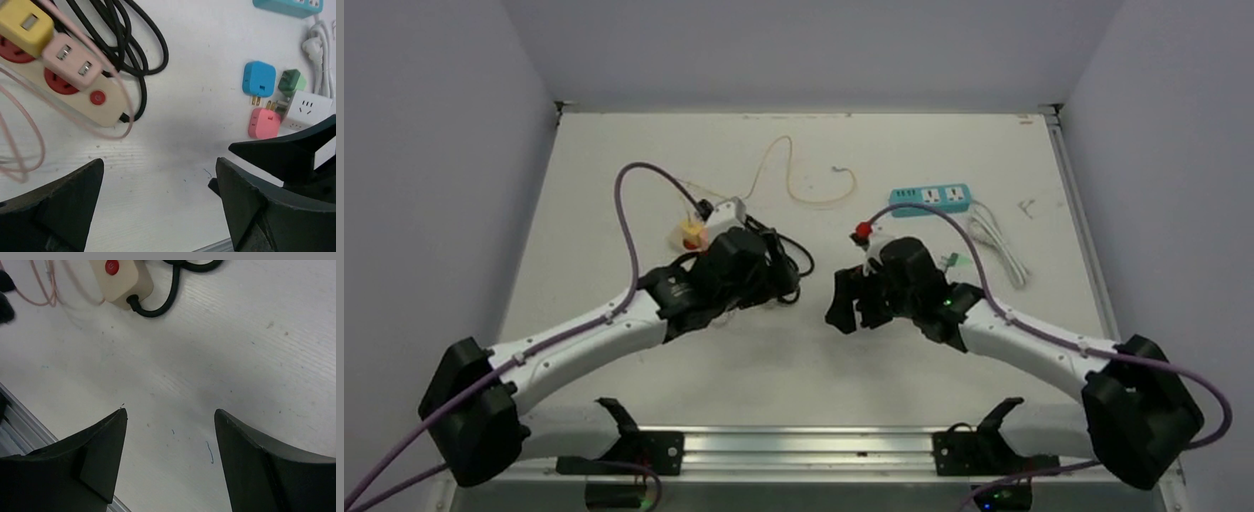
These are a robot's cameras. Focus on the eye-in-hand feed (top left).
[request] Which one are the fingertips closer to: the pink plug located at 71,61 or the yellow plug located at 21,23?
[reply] The pink plug
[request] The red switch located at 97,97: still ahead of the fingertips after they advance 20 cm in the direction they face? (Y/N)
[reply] N
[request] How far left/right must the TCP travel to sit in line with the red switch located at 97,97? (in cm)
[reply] 6.6 cm to the left
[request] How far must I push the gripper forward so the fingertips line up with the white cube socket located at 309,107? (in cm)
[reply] 17.6 cm
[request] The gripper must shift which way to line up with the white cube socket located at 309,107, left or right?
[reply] Right
